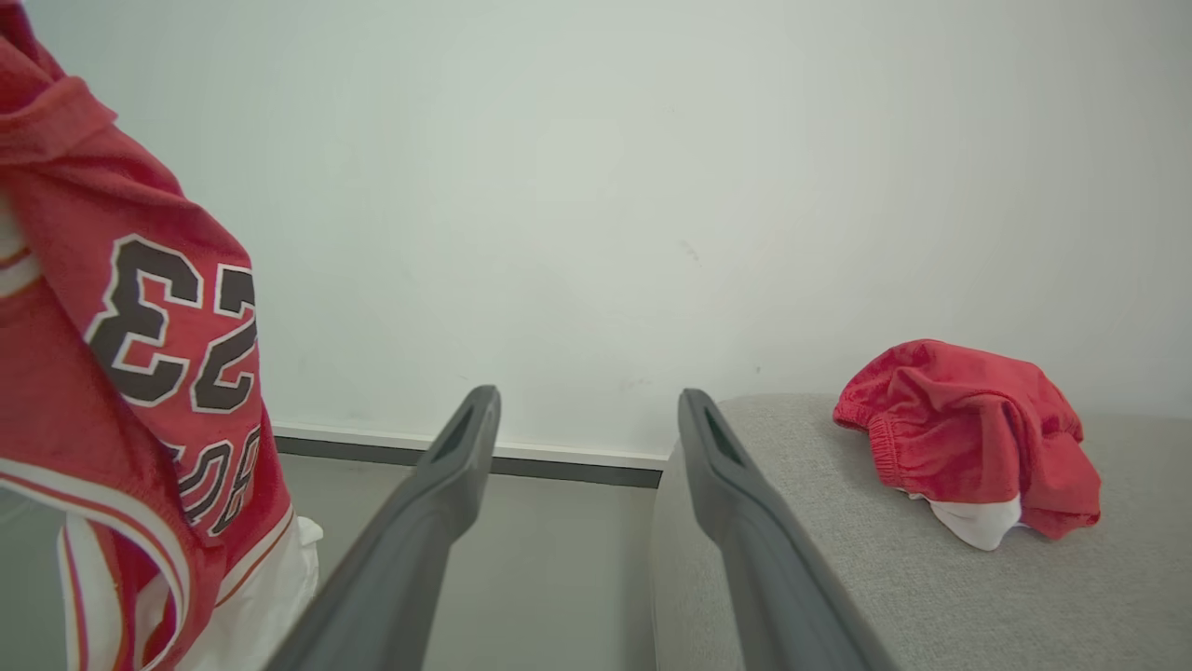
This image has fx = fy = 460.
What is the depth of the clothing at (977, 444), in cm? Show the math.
Real span ≈ 11.2 cm
Opposite edges: (932, 508), (1033, 366)
Span in the image = √((1033 − 932)² + (508 − 366)²) = 174 px
Distance from the camera = focal length × real span ÷ span in the image = 460 × 11.2 ÷ 174 = 29.6 cm
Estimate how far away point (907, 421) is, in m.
0.31
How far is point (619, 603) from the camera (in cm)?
63.6
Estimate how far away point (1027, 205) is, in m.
0.59
